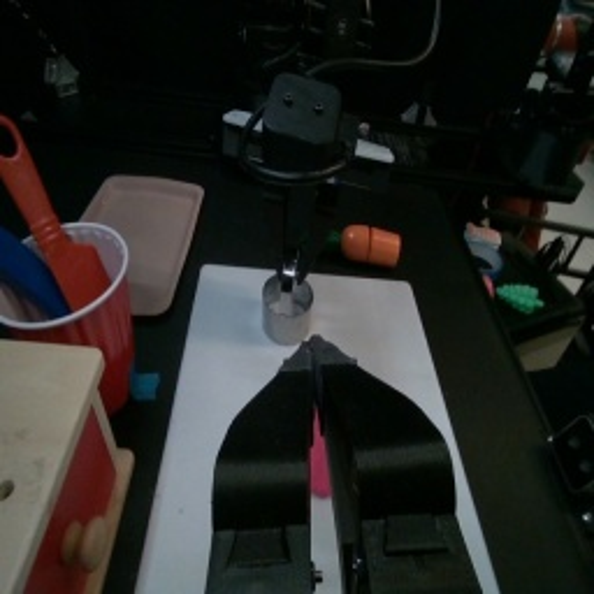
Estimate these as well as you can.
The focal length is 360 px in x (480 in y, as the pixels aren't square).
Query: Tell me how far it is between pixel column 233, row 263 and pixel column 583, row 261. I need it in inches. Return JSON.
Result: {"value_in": 49.4}
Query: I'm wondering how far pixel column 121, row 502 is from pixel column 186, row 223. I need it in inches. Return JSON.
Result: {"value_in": 11.5}
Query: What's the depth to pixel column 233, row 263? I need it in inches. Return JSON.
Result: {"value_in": 18.0}
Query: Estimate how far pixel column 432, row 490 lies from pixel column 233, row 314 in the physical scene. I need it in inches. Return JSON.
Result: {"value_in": 13.7}
